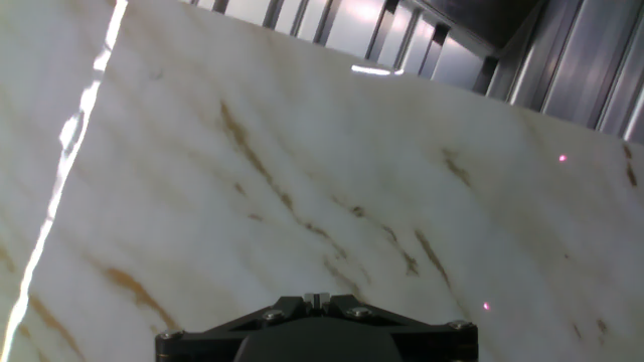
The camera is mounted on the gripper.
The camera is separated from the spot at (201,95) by thirty-four centimetres.
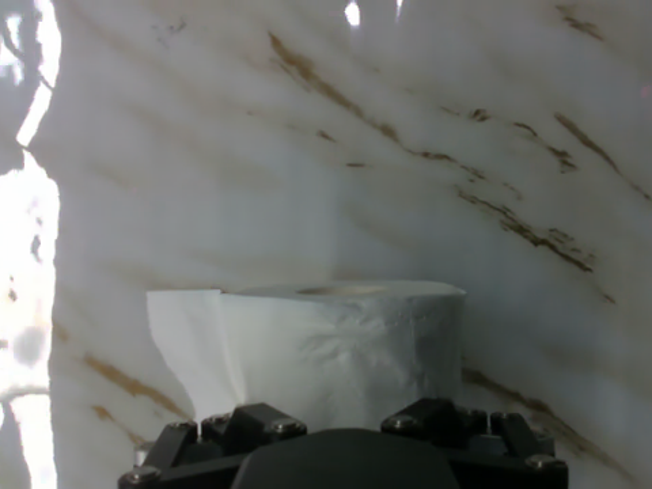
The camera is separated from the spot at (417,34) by thirty-five centimetres.
